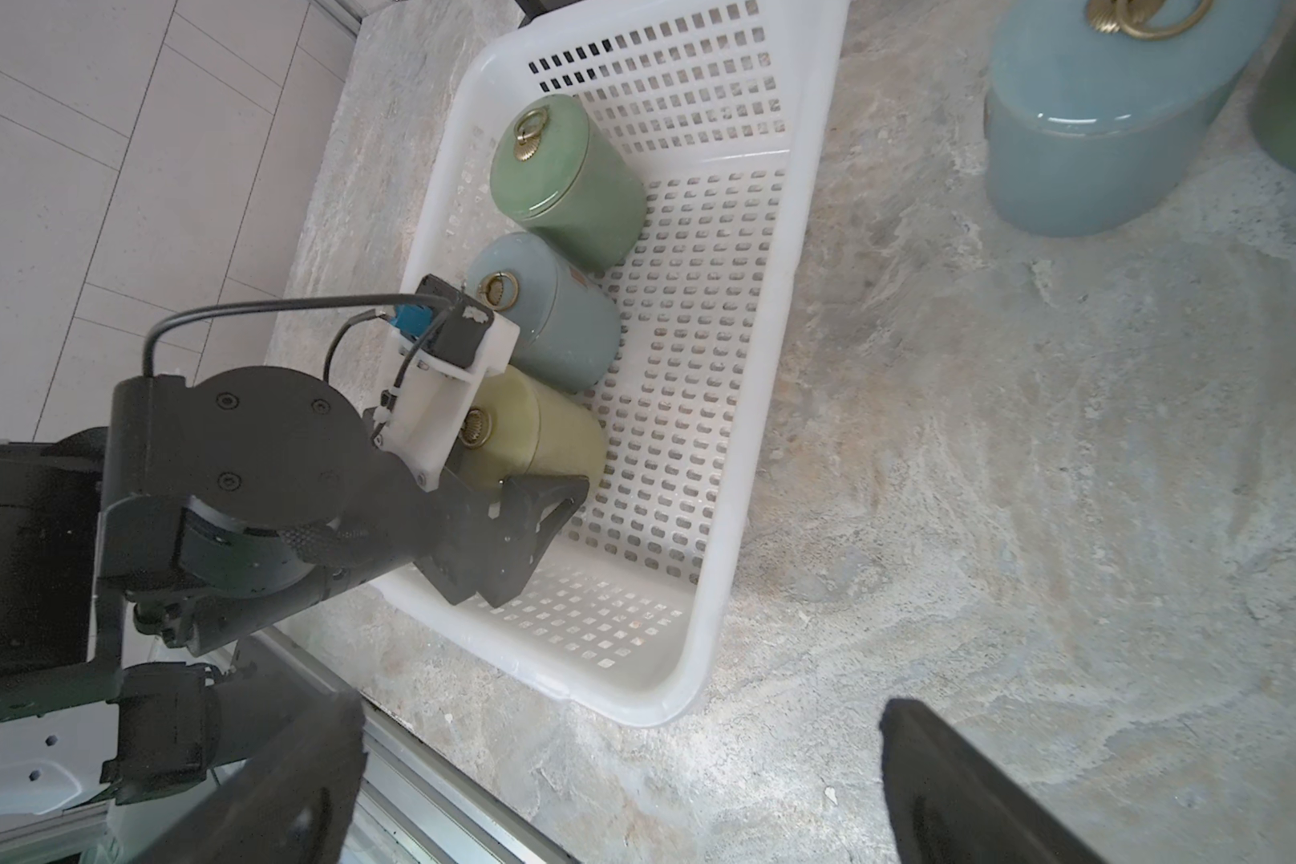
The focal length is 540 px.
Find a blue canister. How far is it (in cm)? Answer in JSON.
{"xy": [1131, 33], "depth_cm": 19.1}
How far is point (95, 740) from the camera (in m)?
0.388
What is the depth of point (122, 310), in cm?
64.3
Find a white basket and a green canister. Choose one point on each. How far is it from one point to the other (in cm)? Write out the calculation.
White basket: at (698, 59), depth ≈ 32.4 cm
Green canister: at (569, 190), depth ≈ 33.6 cm
Difference across the image ≈ 10.4 cm
Depth difference = 33.6 - 32.4 = 1.2 cm
Distance = √(difference across the image² + depth difference²) = √(10.4² + 1.2²) = 10.5 cm
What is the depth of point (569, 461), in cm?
33.6
